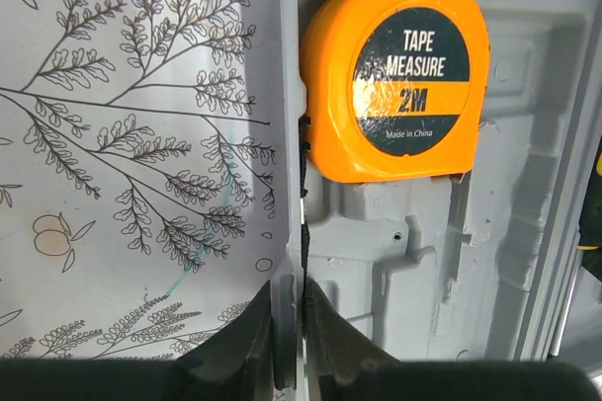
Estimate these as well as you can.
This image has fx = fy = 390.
Operator: How far do the fingertips need to slide left or right to match up with the tape measure at pixel (394,69)? Give it in cm.
Robot: right: 2.9 cm
Operator: Tell me the distance from the viewpoint to the tape measure at pixel (394,69). Give it in cm.
Robot: 10.3 cm
